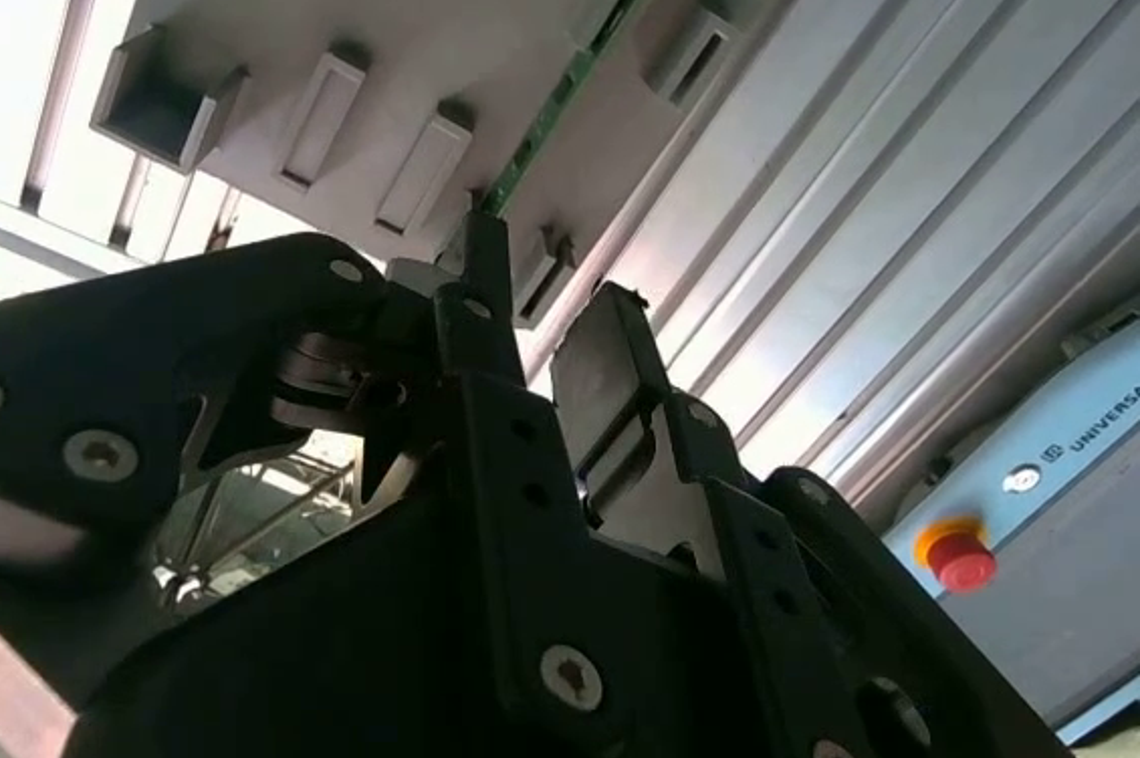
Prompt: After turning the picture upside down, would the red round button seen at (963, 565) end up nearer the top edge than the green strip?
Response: Yes.

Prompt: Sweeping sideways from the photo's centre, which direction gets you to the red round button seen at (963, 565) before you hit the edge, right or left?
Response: Right.

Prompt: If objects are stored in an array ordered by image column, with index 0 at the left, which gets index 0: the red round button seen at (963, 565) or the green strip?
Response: The green strip.

